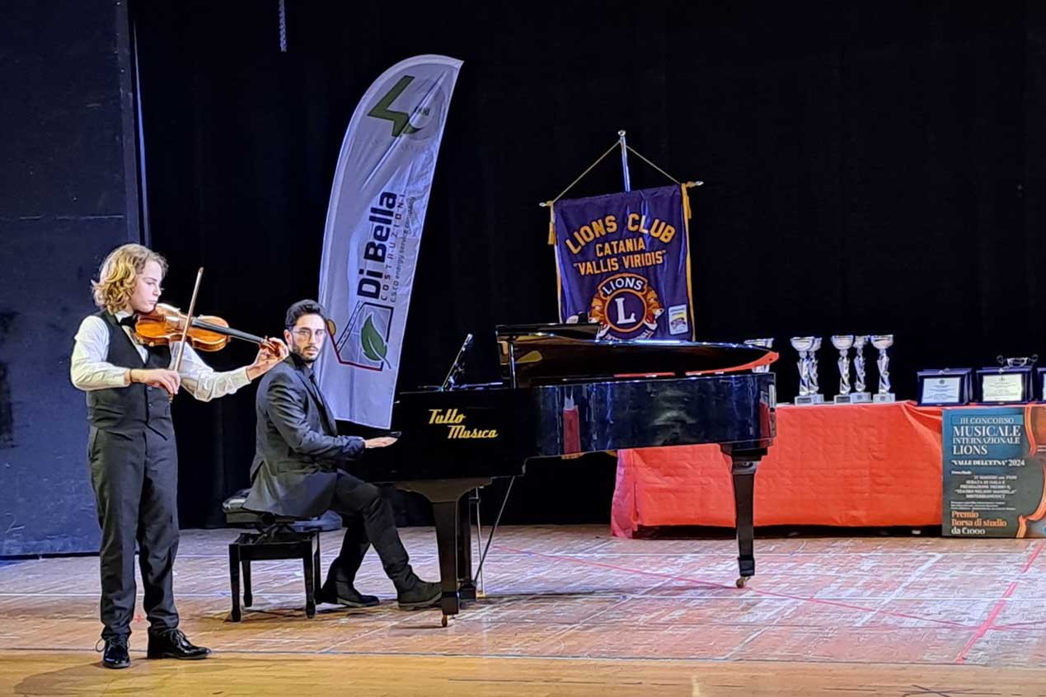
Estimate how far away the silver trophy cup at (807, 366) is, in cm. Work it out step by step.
Endpoints: (805, 336), (808, 404)
Real size: about 36.1 cm
Apparent size = sqrt((808 - 805)^2 + (404 - 336)^2) = 68 px
Focal length: about 1390 px
Depth = focal length * real size / apparent size = 1390 * 36.1 / 68 = 737.9 cm
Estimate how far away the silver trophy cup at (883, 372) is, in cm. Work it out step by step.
Endpoints: (881, 334), (883, 402)
Real size: about 35.5 cm
Apparent size = sqrt((883 - 881)^2 + (402 - 334)^2) = 68 px
Depth = focal length * real size / apparent size = 1390 * 35.5 / 68 = 725.7 cm
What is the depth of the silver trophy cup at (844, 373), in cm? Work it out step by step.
Endpoints: (841, 335), (841, 403)
Real size: about 35.7 cm
Apparent size = 403 - 335 = 68 px
Depth = focal length * real size / apparent size = 1390 * 35.7 / 68 = 729.8 cm
